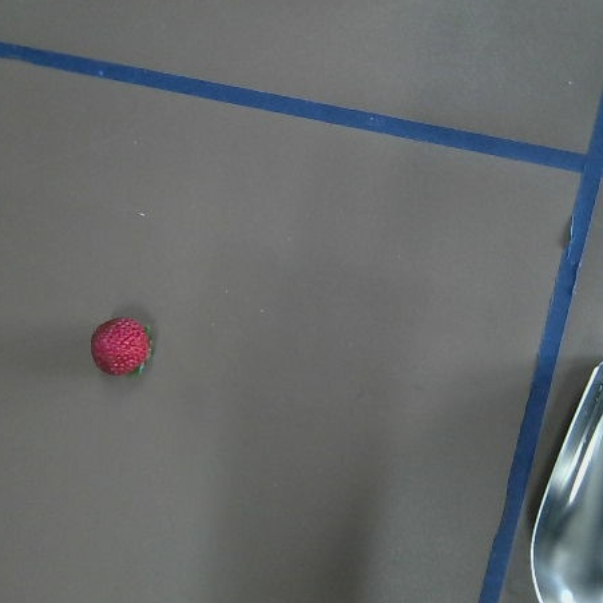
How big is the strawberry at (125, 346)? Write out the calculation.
Real size ~ 3.1 cm
Edge pixels: (91, 346), (151, 346)
Apparent size = 151 - 91 = 60 px
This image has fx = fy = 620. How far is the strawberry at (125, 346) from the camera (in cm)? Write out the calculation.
Depth = focal length * real size / apparent size = 620 * 3.1 / 60 = 32.0 cm
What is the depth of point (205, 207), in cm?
35.7
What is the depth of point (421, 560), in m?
0.33
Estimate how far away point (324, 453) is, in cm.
34.3
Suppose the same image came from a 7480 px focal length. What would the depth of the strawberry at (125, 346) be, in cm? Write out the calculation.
Depth = focal length * real size / apparent size = 7480 * 3.1 / 60 = 386.5 cm
